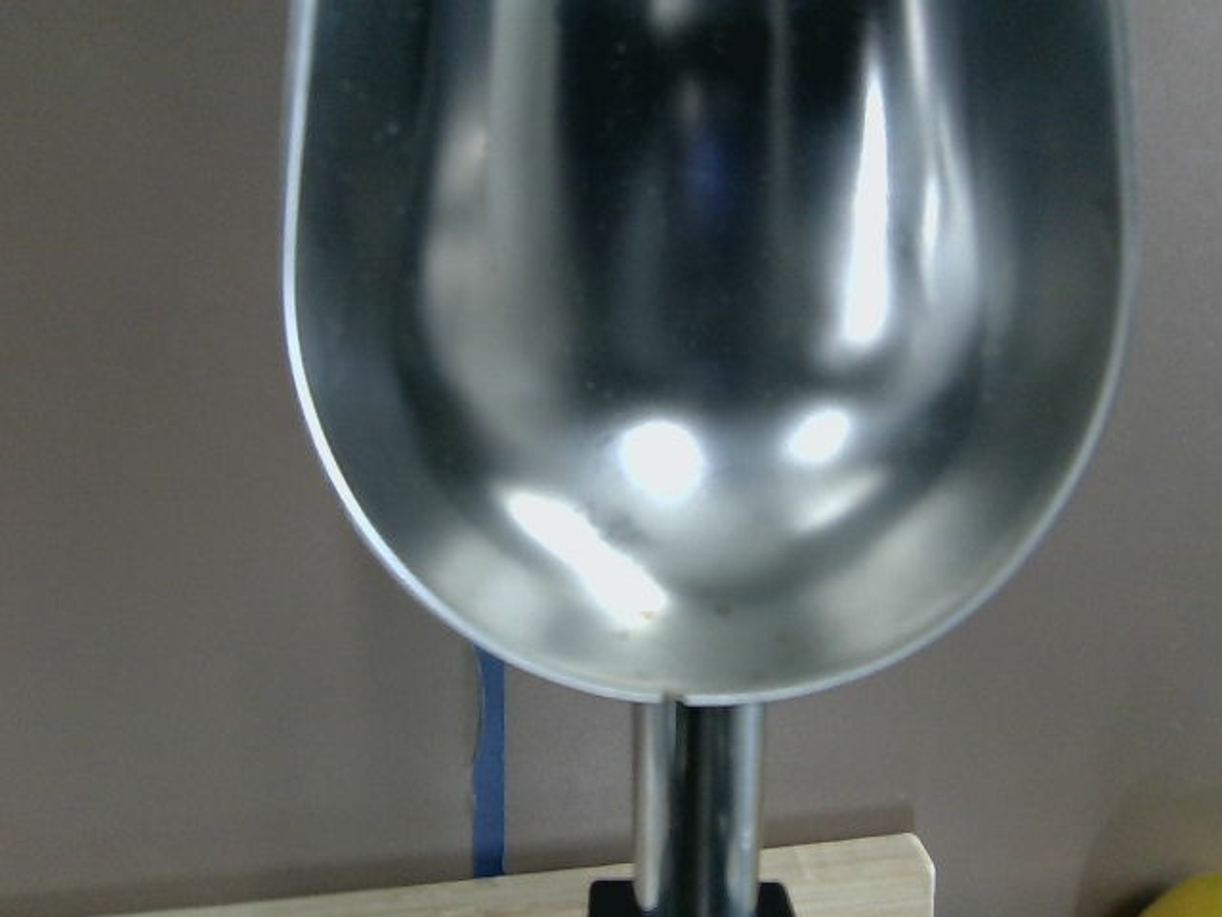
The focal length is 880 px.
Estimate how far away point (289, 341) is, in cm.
11.8
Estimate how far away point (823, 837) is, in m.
0.286
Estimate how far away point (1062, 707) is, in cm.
28.0
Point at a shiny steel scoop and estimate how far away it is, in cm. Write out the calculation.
Pixel: (707, 316)
Opposite edges: (291, 352), (1117, 352)
Size in pixels = 1117 − 291 = 826 px
Physical size ≈ 11.4 cm
Distance = focal length × physical size ÷ size in pixels = 880 × 11.4 ÷ 826 = 12.1 cm
